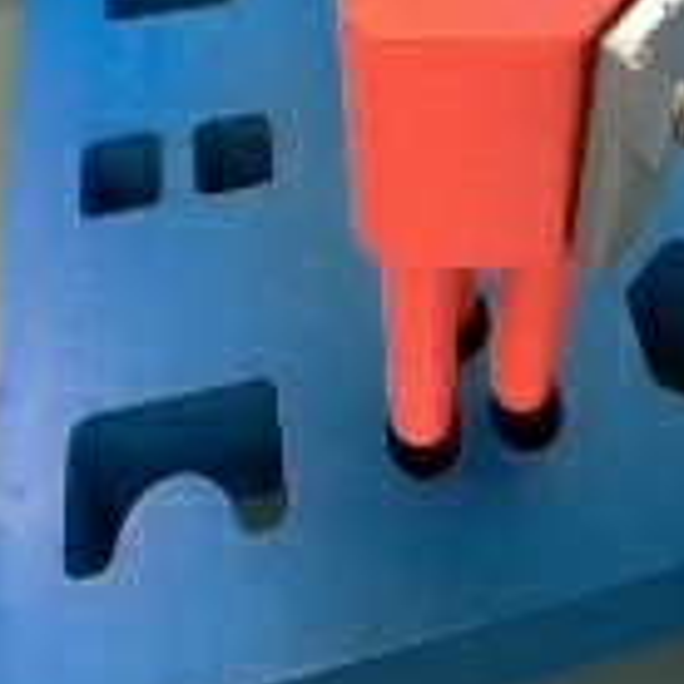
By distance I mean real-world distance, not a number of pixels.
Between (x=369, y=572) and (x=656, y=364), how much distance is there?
0.403 ft

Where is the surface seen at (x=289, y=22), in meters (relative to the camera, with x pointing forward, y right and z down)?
(0.258, -0.017, -0.080)

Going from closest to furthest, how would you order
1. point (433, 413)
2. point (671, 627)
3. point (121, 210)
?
point (433, 413), point (671, 627), point (121, 210)

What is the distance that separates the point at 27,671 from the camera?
17.7 centimetres

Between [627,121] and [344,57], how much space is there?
0.04 metres

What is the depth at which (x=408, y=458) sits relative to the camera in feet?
0.63

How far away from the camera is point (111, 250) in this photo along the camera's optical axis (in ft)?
0.73

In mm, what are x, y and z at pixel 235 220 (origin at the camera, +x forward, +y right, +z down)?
(224, -30, -26)

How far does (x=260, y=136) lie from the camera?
0.25m

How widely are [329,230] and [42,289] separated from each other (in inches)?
3.04

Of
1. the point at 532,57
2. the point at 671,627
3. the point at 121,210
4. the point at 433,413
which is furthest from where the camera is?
the point at 121,210

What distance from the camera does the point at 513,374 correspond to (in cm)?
17.1

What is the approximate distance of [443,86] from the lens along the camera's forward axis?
108 mm

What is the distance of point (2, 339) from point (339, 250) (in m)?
0.09

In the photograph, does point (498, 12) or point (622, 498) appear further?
point (622, 498)

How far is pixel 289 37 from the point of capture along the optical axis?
25.5 cm

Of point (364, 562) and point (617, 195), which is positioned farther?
point (364, 562)

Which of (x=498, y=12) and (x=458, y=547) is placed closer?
(x=498, y=12)

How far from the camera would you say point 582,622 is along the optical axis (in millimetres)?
185

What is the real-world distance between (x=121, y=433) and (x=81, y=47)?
0.353 ft

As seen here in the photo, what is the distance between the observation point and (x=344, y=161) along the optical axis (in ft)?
0.76

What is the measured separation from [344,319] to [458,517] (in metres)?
0.05

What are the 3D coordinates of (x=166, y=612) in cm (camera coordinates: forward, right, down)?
(17.9, -3.8, 4.4)
